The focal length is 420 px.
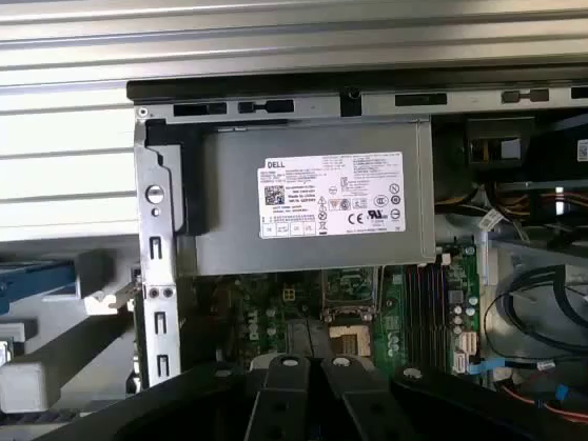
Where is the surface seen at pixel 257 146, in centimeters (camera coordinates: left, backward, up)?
(1.9, -22.0, 3.9)

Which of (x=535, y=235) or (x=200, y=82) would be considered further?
(x=535, y=235)

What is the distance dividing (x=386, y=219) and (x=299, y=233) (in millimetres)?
47

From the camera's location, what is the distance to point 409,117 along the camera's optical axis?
219 millimetres

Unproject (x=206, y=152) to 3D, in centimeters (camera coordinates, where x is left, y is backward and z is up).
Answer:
(4.7, -21.8, 3.6)

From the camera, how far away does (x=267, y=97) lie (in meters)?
0.209

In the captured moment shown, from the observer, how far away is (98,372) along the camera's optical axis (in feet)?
1.212

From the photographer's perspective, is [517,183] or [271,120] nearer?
[271,120]

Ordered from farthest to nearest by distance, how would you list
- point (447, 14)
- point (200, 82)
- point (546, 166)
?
point (447, 14) → point (546, 166) → point (200, 82)

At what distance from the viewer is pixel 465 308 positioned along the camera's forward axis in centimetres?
37.1

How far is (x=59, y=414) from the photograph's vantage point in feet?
1.200

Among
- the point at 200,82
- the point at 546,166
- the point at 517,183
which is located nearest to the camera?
the point at 200,82

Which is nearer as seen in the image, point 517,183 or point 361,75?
point 361,75

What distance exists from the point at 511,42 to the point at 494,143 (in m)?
0.205

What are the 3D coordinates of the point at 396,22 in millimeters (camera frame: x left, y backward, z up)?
(-91, -371, 176)

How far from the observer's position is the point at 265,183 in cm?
22.1

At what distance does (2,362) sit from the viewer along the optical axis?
35.4 centimetres

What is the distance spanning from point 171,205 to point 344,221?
90 millimetres

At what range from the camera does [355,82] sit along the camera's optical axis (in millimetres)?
211

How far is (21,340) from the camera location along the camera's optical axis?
357 millimetres

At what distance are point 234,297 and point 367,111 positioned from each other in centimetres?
20.7

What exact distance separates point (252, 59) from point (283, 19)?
0.045 m

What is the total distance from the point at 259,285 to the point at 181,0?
26.2 cm
